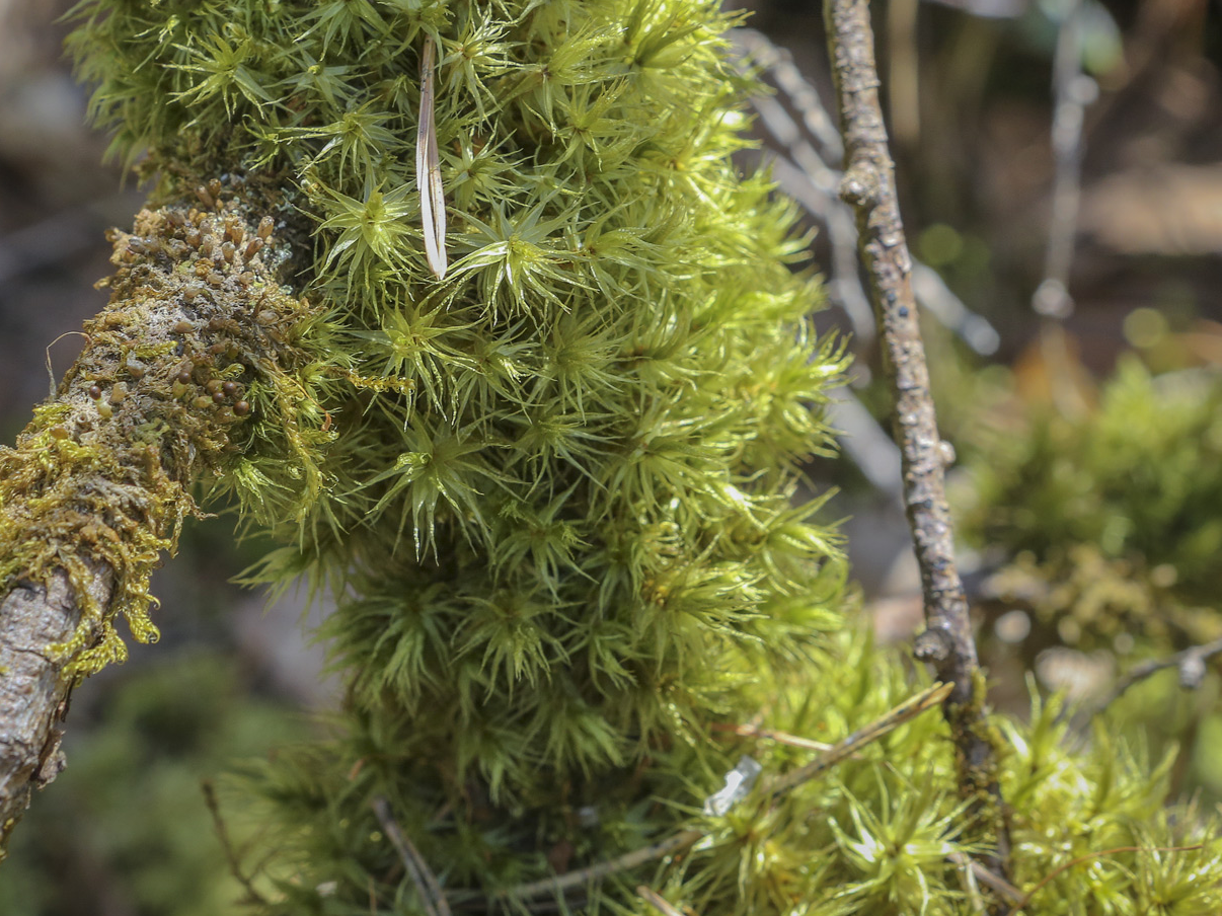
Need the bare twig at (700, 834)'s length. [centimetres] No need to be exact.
Looks like 6 centimetres.
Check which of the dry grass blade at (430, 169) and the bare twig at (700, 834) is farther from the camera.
The bare twig is the farther one.
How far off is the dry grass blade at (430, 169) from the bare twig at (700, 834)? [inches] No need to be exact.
3 inches or so.
